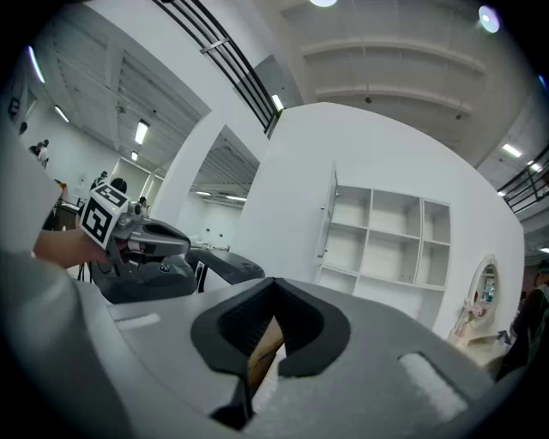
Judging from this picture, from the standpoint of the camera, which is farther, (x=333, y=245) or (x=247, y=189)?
(x=247, y=189)

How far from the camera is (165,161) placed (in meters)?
2.909

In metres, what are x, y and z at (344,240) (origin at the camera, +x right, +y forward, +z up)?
(0.588, 1.015, -0.196)

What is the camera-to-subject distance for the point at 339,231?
1053 millimetres

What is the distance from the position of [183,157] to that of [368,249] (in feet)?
5.629

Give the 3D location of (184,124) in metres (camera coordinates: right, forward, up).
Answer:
(-1.330, 1.443, 1.371)

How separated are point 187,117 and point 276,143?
131.4cm

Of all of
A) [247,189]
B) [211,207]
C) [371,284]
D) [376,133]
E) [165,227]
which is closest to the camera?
[165,227]

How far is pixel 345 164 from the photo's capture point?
1182 mm

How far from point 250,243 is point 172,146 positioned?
263.6 centimetres

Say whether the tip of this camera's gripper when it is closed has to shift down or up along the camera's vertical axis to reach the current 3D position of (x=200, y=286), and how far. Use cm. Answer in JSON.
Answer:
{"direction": "down", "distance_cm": 41.6}

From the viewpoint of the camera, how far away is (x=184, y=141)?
74.17 inches

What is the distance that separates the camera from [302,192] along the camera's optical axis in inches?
52.05

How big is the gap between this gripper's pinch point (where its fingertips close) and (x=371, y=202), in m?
0.968

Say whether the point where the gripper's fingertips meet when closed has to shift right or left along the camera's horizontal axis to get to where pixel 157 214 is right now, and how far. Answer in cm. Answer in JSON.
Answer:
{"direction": "left", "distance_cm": 92.9}

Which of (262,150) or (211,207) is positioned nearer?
(262,150)

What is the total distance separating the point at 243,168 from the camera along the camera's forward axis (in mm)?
2421

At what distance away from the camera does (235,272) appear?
2.588 ft

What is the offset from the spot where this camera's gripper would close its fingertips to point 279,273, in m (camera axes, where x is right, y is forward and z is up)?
(0.048, 1.098, -0.489)

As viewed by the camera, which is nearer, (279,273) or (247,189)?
(279,273)

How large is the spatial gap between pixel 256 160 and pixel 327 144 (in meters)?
0.944

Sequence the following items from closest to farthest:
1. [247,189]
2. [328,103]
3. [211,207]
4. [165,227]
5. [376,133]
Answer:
[165,227] < [376,133] < [328,103] < [247,189] < [211,207]

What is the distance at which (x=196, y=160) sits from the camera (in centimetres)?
100.7

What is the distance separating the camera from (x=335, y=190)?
2.945ft

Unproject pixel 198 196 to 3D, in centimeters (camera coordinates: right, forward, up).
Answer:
(-354.8, 548.7, 96.2)

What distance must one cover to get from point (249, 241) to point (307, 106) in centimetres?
220.7

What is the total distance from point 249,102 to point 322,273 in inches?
91.57
